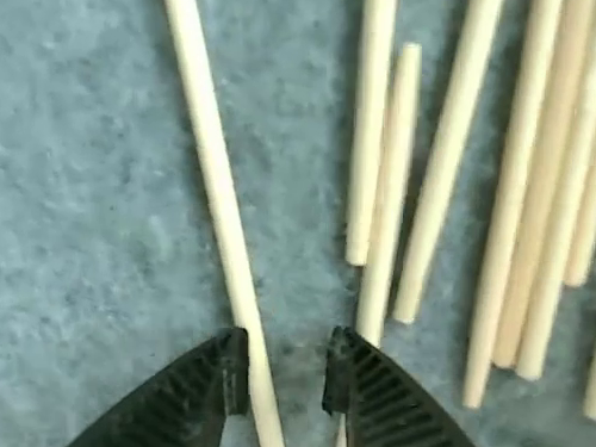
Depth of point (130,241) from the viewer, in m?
About 0.116 meters.
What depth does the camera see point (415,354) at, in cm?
About 12.8 centimeters.
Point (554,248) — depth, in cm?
About 12.1 centimeters.
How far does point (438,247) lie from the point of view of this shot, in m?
About 0.122 meters.
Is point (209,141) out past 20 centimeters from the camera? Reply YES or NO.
NO.
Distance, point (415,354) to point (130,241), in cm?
About 7.1 centimeters.
